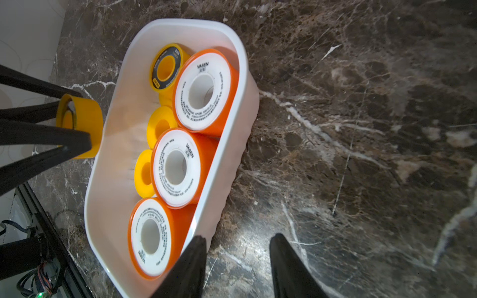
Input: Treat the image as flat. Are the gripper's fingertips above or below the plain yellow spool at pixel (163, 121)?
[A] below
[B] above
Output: A
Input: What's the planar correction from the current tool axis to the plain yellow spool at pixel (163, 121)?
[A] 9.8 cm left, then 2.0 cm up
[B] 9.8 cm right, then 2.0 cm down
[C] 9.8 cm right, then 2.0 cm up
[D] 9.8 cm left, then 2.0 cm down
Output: A
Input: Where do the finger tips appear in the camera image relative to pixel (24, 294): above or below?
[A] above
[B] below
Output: A
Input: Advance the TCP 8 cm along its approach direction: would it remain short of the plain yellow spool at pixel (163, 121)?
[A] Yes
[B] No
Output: A
